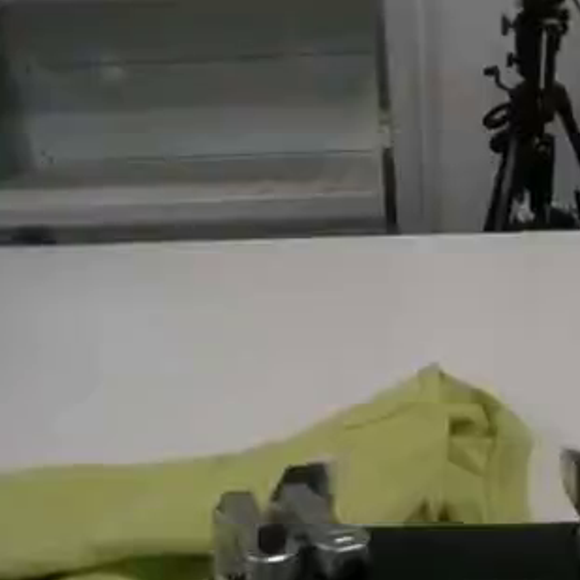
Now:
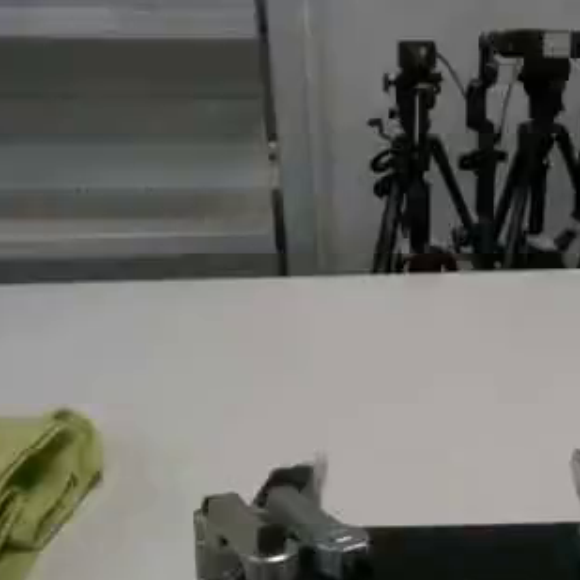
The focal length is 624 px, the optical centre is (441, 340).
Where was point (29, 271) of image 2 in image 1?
[143, 237]
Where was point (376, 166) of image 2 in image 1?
[489, 122]
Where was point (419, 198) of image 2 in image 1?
[541, 152]
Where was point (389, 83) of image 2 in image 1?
[508, 26]
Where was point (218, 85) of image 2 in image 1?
[326, 40]
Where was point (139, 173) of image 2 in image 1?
[247, 136]
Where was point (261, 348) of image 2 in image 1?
[377, 315]
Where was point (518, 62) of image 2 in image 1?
out of view
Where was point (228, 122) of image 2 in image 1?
[335, 80]
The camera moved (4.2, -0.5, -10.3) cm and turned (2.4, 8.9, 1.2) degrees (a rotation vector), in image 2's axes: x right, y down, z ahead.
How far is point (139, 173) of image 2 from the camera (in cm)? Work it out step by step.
Same point in image 1: (247, 136)
Lens distortion: small
Without the rotation = (247, 136) rotated by (-2.4, -8.9, -1.2) degrees = (133, 158)
Parallax in y = 158 - 173 = -15 px
Pixels from centre = 158 - 340 = -182 px
Depth = (focal length * move down - pixels from centre * move ahead) / parallax = (624 * (-0.5) - (-182) * (-10.3)) / (-15) = (-312 - 1874.6) / (-15) = -2186.6 / (-15) = 145.8 cm
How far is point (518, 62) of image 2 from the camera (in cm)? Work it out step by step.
Same point in image 1: out of view, so can't triangulate
Depth: about 127.9 cm
